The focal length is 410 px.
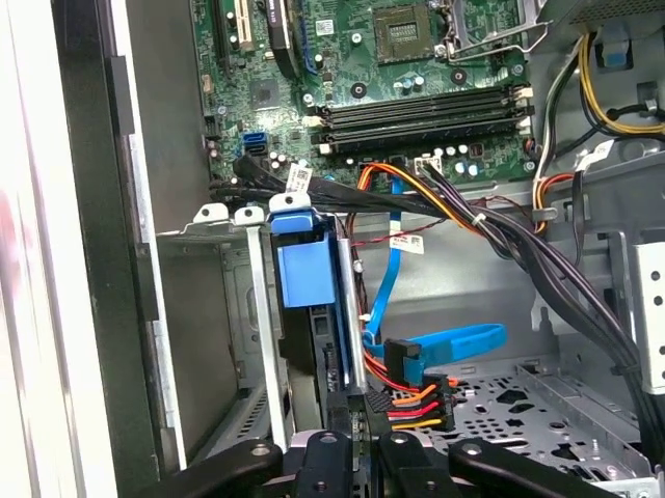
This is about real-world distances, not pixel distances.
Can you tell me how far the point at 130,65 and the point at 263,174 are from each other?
0.337 ft

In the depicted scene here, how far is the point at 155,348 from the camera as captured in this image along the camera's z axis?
0.168 m

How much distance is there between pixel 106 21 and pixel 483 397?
0.986ft

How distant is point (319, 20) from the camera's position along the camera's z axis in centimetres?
31.4

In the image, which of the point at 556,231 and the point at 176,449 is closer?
the point at 176,449

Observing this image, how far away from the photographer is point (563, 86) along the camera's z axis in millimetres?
298

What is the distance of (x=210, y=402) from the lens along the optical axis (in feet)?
0.840

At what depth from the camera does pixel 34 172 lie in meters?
0.347

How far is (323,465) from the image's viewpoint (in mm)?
95

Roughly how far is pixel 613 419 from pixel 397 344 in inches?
5.49

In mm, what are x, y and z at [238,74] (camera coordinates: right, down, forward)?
(-71, -139, 317)

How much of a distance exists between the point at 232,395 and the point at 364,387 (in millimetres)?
155

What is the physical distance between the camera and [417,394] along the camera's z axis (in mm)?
184

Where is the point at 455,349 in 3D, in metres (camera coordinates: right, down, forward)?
(0.062, 0.047, 0.202)

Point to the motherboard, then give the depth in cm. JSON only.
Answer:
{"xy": [416, 61], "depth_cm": 30.9}

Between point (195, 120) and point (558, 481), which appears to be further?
point (195, 120)

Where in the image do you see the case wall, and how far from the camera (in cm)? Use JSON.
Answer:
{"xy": [32, 310], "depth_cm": 35.0}

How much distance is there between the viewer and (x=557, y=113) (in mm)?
312

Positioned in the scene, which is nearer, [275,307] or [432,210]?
[275,307]
